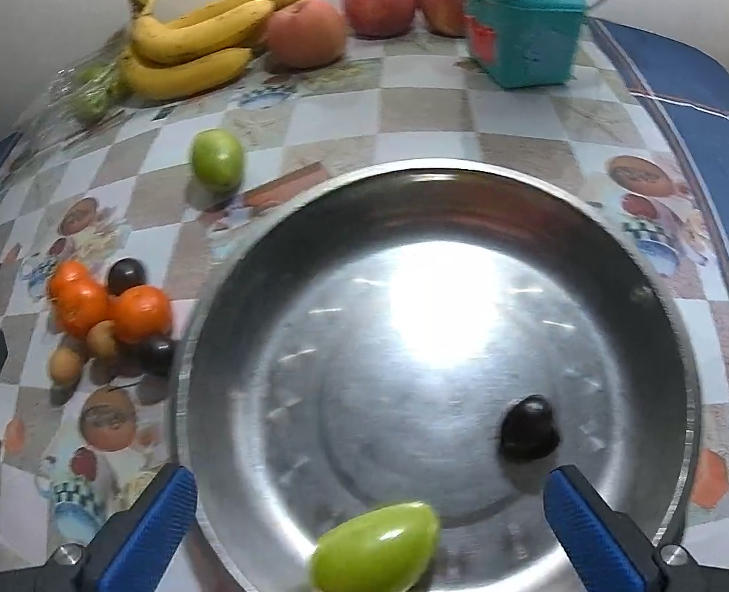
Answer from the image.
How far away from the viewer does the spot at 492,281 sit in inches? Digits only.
8.1

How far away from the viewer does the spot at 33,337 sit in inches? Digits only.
9.7

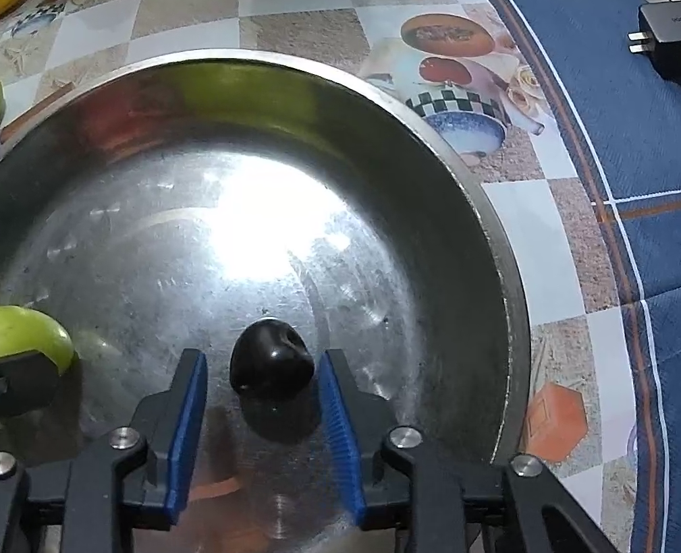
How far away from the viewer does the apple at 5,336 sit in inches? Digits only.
3.9

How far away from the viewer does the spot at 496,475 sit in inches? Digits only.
3.0

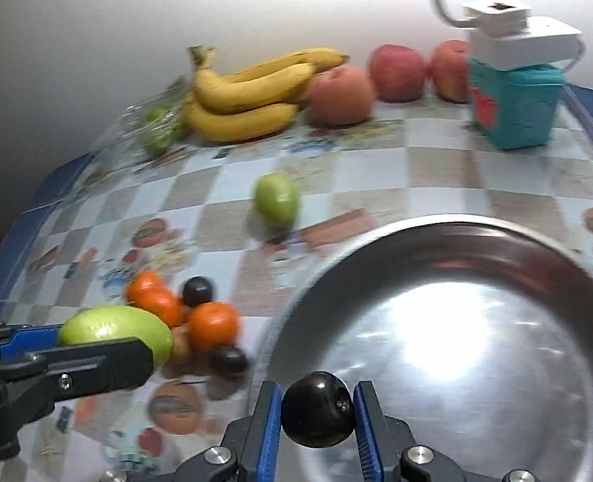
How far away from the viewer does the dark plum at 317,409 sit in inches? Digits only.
4.0

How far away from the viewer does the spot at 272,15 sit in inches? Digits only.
16.5

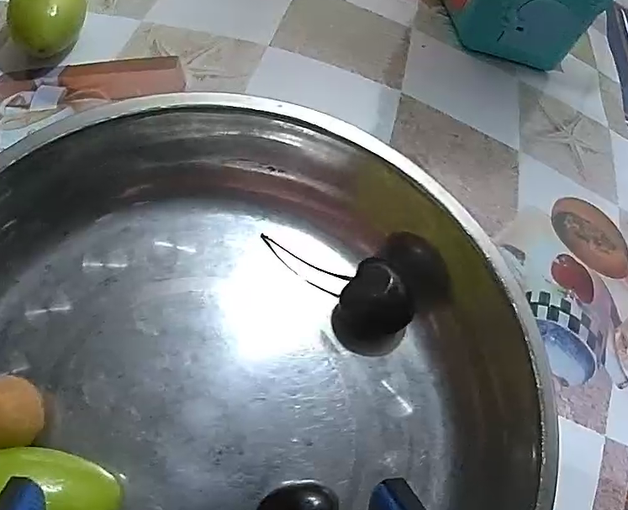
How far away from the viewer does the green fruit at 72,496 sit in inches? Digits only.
4.8

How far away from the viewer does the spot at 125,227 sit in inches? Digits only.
7.4

